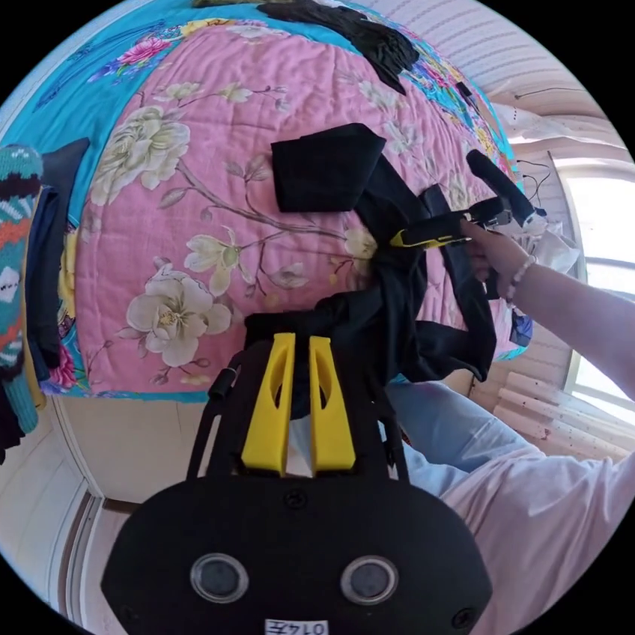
| the spot at pixel [135, 385] depth estimate | 22 centimetres. |
| depth at the spot at pixel [155, 356] | 23 centimetres. |
| measured distance the spot at pixel [238, 249] to the spot at pixel [135, 385] | 24 centimetres. |
| spatial distance the spot at pixel [205, 220] to the spot at pixel [155, 356] | 19 centimetres. |
| farther from lens, the spot at pixel [427, 270] or the spot at pixel [240, 234] | The spot at pixel [427, 270]. |
| closer to viewer the spot at pixel [238, 249] vs the spot at pixel [373, 464] | The spot at pixel [373, 464]. |
